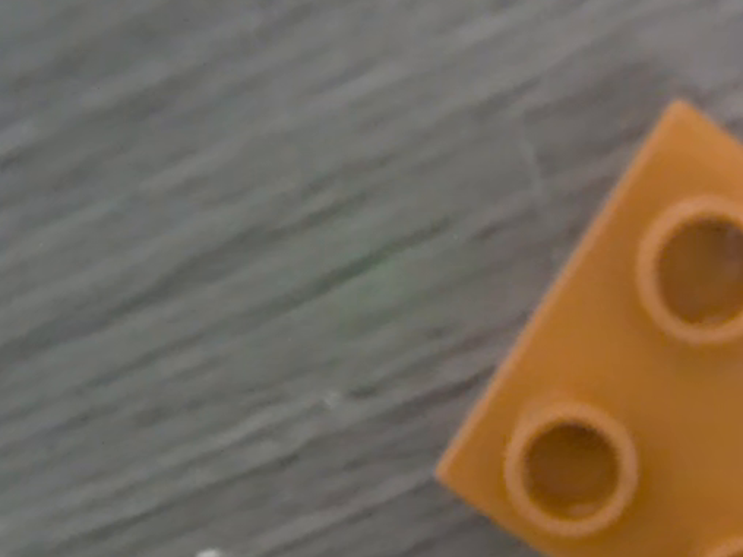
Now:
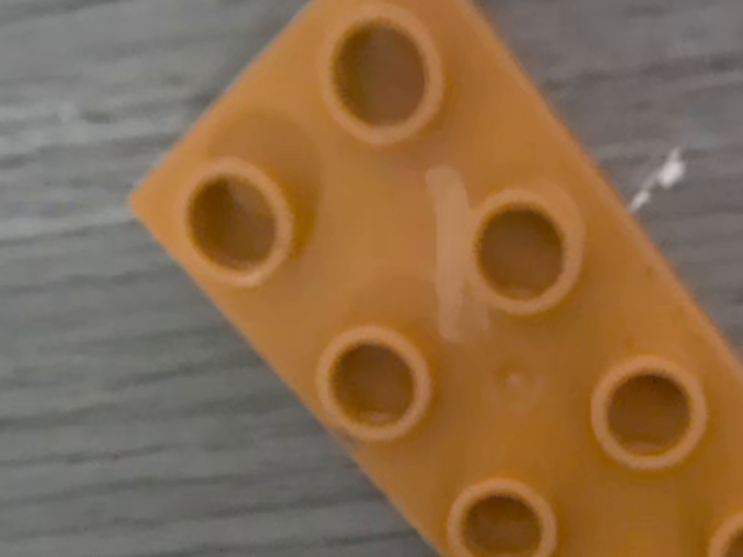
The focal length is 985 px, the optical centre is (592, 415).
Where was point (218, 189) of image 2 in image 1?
[547, 437]
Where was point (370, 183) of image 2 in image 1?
[707, 384]
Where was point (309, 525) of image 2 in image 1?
out of view
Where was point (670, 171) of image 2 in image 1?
out of view
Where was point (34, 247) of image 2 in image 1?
[321, 543]
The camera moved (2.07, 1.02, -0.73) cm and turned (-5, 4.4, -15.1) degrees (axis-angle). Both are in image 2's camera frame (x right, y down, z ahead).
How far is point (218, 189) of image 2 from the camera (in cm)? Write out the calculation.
Match in image 1: (547, 437)
Lens distortion: small, but non-square pixels can throw off triangulation
Estimated depth ≈ 7.8 cm
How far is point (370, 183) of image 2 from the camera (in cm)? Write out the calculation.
Match in image 1: (707, 384)
Lens distortion: small, but non-square pixels can throw off triangulation
Estimated depth ≈ 7.9 cm
